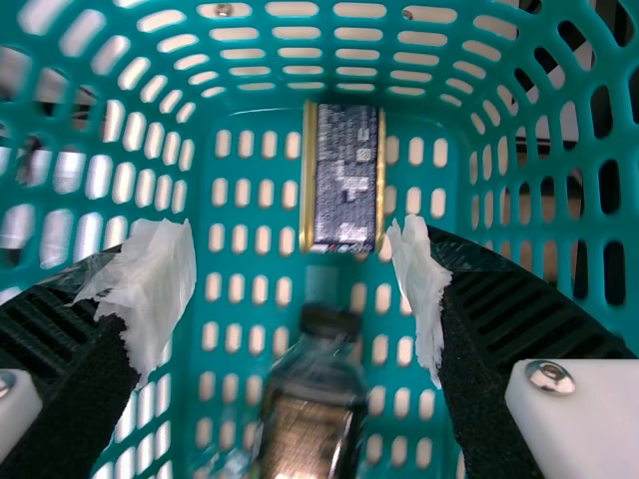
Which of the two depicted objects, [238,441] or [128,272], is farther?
[238,441]

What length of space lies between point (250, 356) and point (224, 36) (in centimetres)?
21.7

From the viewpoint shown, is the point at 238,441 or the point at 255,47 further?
the point at 238,441

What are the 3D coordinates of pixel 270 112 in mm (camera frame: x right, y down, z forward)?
(-38, -93, 299)

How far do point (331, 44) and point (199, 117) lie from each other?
0.376ft

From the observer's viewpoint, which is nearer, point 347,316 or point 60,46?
point 60,46

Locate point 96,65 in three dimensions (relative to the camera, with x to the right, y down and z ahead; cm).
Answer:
(-11.0, -8.2, 18.9)

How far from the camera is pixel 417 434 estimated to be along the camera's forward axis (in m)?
0.284

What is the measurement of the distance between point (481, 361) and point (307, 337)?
0.175m

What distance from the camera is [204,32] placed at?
0.214 metres

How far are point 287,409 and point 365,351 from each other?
87 millimetres

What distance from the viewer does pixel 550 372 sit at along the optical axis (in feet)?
0.217

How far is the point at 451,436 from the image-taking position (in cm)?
27.5

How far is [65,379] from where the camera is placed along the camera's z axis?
0.234ft

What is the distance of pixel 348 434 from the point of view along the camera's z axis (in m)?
0.220

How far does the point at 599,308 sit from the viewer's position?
5.98 inches

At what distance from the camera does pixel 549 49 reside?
175 millimetres

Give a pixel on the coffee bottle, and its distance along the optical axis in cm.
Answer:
(314, 399), 21.9 cm
